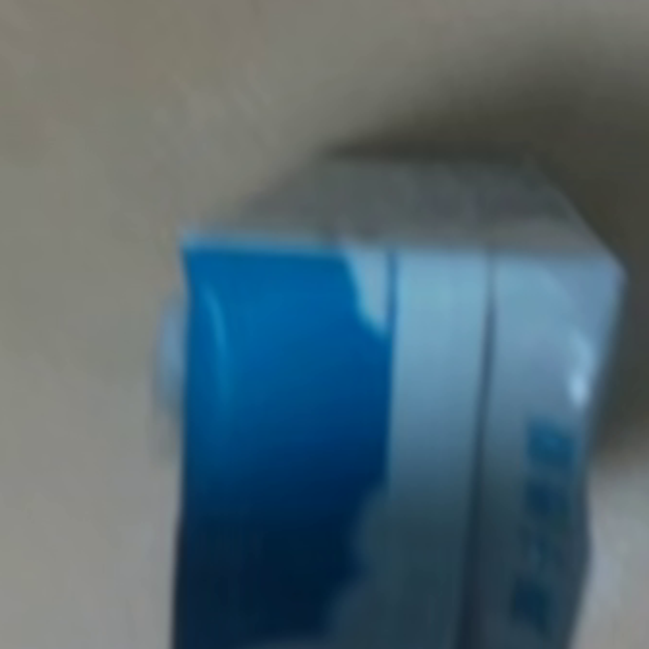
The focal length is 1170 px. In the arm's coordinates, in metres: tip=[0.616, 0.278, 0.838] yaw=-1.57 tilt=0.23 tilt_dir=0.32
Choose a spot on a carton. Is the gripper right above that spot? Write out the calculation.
Carton: pixel (385, 478)
Spot straight below the gripper: (311, 576)
Offset right in the image ≈ 0.007 m
Offset up in the image ≈ 0.015 m
Image right, in the arm's axes = (cos(yaw), sin(yaw)) = (cos(-1.57), sin(-1.57)) = (0.001, -1.000)
Image up, in the arm's axes = (-sin(yaw), cos(yaw)) = (1.000, 0.001)
Move = offset right × image right + offset up × image up = 0.007 × (0.001, -1.000) + 0.015 × (1.000, 0.001) = (0.015, -0.007) m
Goal = tip + move = (0.616, 0.278) + (0.015, -0.007) = (0.631, 0.271) m
Length of the move = √(0.015² + (-0.007)²) = 0.017 m
Lined up (within 0.02 m)? 0.017 < 0.02, so yes
